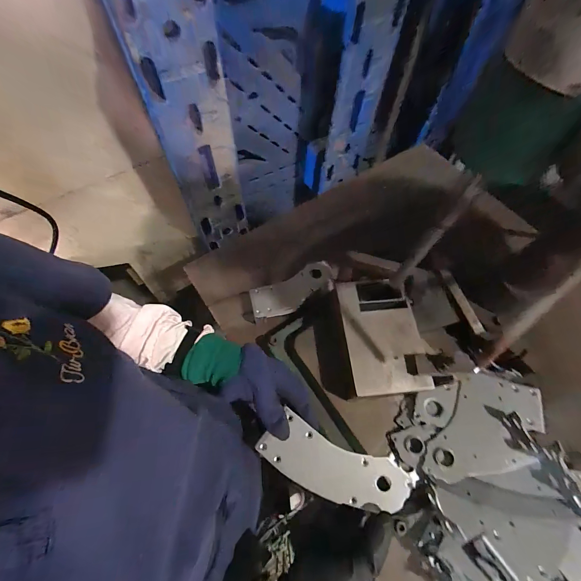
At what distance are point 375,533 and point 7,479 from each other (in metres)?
0.322

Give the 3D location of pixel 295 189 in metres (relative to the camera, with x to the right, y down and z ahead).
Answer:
(0.019, -0.368, 1.062)

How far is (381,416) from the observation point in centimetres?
47.4

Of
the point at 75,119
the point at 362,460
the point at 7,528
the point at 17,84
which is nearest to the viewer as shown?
the point at 7,528

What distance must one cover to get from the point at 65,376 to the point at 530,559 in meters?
0.534

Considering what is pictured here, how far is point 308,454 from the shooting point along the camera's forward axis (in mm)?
346

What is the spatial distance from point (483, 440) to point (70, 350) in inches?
19.98

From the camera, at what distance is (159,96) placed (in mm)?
519

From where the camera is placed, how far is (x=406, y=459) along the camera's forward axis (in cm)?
43.6

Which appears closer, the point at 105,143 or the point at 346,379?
the point at 346,379

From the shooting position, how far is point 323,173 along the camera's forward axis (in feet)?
3.110

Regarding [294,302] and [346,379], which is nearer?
[346,379]

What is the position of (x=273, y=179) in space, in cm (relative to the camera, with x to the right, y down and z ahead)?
(-5.8, -37.3, 97.2)

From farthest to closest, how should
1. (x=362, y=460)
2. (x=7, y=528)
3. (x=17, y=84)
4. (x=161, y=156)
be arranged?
(x=161, y=156), (x=17, y=84), (x=362, y=460), (x=7, y=528)

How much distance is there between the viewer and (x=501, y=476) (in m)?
0.394

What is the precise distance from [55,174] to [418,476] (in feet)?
3.091

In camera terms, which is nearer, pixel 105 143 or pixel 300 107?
pixel 105 143

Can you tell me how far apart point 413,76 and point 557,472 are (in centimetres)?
100.8

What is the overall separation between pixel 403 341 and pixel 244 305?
13.19 inches

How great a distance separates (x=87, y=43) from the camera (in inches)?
20.35

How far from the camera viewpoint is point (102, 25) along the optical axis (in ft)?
1.599

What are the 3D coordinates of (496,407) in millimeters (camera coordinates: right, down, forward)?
(309, 175, 434)

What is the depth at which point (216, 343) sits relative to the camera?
0.379m
